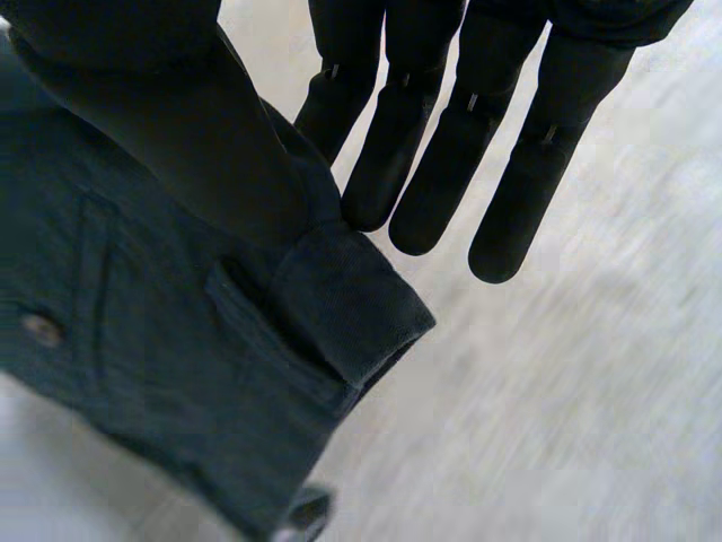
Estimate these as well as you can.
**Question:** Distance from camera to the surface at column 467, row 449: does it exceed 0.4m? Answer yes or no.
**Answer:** yes

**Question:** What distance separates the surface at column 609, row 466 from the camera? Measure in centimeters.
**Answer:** about 48.3cm

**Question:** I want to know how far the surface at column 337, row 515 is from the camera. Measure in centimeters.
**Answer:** about 47.5cm

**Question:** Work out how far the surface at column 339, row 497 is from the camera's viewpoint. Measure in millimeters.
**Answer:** about 481mm

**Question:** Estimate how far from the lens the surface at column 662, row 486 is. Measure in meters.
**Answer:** about 0.477m

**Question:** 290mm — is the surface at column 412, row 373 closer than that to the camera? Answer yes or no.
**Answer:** no

